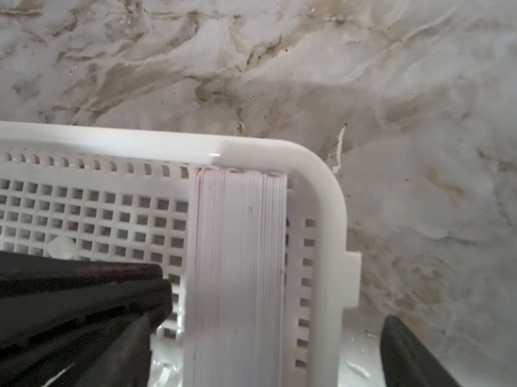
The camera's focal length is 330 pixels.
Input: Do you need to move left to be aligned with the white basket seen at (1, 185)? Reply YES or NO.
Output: YES.
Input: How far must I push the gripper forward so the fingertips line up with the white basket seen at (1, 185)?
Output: Approx. 9.1 centimeters.
